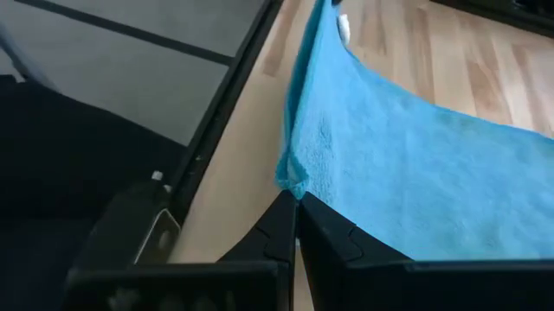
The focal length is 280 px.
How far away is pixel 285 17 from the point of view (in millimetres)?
321

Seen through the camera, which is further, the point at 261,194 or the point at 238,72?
the point at 238,72

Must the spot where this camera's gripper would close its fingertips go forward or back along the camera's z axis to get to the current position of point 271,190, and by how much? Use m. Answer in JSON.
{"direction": "forward", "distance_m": 0.099}

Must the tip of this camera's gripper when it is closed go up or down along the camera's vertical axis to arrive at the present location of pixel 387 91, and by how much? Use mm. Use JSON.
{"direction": "up", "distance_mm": 81}

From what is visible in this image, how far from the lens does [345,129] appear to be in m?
0.227

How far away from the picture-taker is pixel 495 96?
1.022 feet

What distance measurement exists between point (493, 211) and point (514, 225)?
0.057ft

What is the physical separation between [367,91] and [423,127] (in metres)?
0.061

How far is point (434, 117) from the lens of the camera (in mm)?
265

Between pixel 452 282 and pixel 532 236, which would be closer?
pixel 452 282

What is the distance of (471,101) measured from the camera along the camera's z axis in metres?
0.299

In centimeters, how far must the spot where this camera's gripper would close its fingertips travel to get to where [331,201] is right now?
8.7

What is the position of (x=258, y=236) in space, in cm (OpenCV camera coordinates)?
(-0.4, 2.0, 7.0)

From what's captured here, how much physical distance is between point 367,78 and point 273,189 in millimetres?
150

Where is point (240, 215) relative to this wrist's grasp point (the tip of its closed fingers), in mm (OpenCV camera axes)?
(-34, 23, 85)

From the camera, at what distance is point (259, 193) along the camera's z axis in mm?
205

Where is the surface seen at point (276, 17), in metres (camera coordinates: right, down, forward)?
(0.002, -0.157, 0.318)

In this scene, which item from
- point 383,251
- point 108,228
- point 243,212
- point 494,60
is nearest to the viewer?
point 383,251

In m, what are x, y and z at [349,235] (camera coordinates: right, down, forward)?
(0.019, 0.020, 0.070)

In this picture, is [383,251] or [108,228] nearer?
[383,251]

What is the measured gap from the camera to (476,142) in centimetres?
25.7

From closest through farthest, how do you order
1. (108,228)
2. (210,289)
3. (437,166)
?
(210,289)
(108,228)
(437,166)

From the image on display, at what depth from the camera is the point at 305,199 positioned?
0.097 meters

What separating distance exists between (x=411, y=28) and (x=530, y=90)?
15.5cm

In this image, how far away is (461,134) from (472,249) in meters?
0.108

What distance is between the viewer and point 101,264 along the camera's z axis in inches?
4.66

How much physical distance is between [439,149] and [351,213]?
116 millimetres
